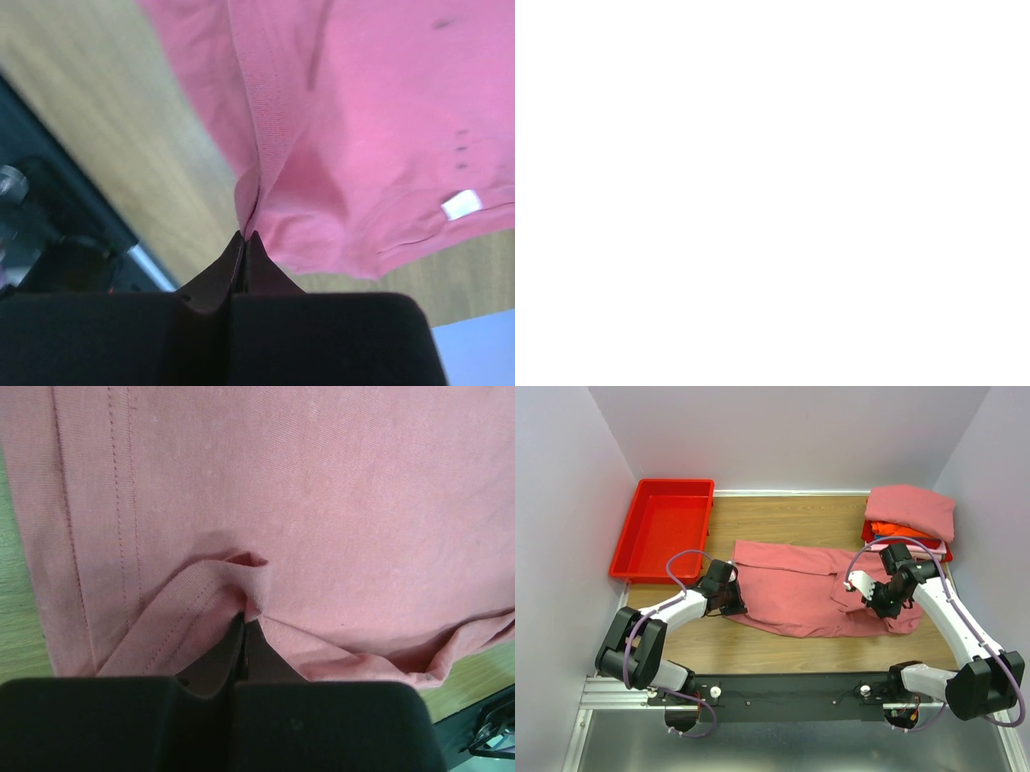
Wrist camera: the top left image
The small white neck tag at (460, 204) — how wide is it in reality? Roughly is fine.
=> 3 cm
Which is farther from the spot the photo was taken from, the cloth at (362, 120) or the small white neck tag at (460, 204)?
=> The small white neck tag
How much is the distance from the small white neck tag at (460, 204) to the cloth at (362, 120)? Roughly is fine.
=> 12 cm
